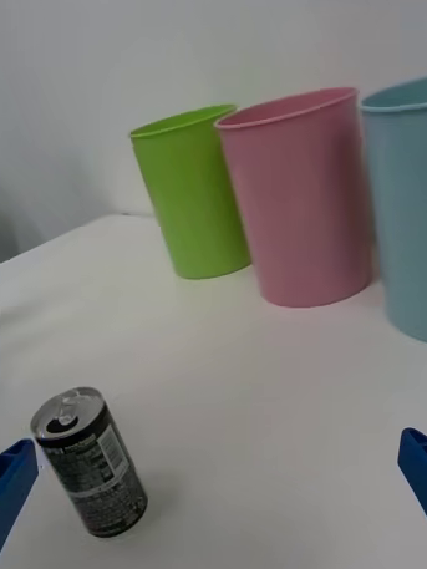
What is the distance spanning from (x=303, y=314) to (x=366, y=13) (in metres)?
0.359

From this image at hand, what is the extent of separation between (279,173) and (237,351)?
0.196 m

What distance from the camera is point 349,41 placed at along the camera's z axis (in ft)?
1.999

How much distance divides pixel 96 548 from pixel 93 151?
96.8cm

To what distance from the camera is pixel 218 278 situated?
73.2 cm

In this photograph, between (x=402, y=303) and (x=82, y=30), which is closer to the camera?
(x=402, y=303)

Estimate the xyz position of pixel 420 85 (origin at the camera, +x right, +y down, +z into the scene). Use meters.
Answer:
(0.205, -0.197, 0.491)

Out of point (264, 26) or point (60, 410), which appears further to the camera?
point (264, 26)

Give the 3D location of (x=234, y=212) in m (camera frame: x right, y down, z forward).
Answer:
(0.030, -0.103, 0.712)

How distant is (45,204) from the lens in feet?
4.920

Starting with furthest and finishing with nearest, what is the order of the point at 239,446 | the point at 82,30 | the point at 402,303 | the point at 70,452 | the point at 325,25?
the point at 82,30
the point at 325,25
the point at 402,303
the point at 239,446
the point at 70,452

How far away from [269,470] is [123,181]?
2.875 ft

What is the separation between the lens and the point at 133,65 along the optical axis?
35.78 inches

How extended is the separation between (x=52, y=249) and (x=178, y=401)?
72.1 cm

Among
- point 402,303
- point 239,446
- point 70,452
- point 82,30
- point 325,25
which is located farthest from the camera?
point 82,30

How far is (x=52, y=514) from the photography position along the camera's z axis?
385 millimetres

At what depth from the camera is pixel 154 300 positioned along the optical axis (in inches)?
28.22

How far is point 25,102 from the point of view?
1.277 meters

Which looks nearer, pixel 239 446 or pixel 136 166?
pixel 239 446

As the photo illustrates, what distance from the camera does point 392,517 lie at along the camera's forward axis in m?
0.311

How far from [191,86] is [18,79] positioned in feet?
2.097

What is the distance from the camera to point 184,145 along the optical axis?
65.6cm

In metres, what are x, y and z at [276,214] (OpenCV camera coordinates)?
(0.070, -0.076, 0.546)
